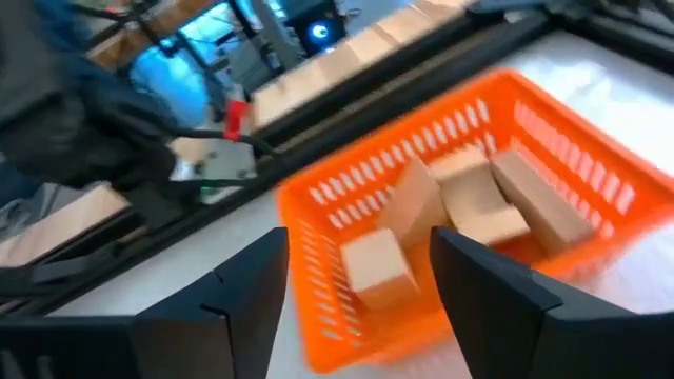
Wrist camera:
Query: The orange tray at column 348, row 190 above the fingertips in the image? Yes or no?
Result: yes
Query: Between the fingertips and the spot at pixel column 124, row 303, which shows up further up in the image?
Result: the fingertips
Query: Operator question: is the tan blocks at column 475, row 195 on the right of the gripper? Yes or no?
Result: yes
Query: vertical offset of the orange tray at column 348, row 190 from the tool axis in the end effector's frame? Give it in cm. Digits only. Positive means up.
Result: -3.4
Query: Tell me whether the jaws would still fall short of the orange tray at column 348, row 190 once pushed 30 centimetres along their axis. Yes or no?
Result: no
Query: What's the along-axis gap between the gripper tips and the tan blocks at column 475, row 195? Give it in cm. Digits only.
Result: 10.2
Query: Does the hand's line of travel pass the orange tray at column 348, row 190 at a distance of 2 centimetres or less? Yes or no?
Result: no
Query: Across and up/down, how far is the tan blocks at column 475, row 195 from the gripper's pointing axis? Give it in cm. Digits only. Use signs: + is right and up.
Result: [7.7, -2.5]
